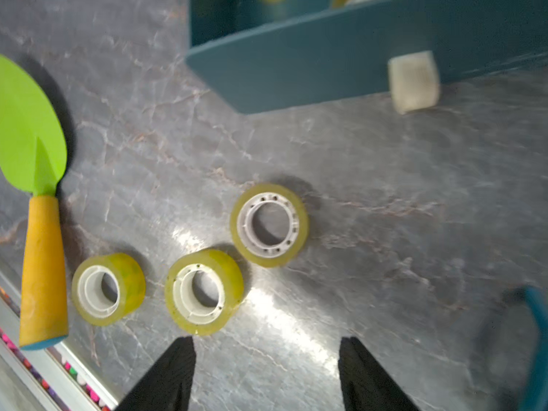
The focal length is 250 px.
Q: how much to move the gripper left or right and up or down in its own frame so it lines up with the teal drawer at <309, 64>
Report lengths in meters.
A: The alignment correction needed for the teal drawer at <309, 64> in the tool frame is 0.020 meters to the right and 0.094 meters up.
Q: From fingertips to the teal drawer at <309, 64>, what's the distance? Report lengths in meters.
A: The gap between the jaw tips and the teal drawer at <309, 64> is about 0.115 meters.
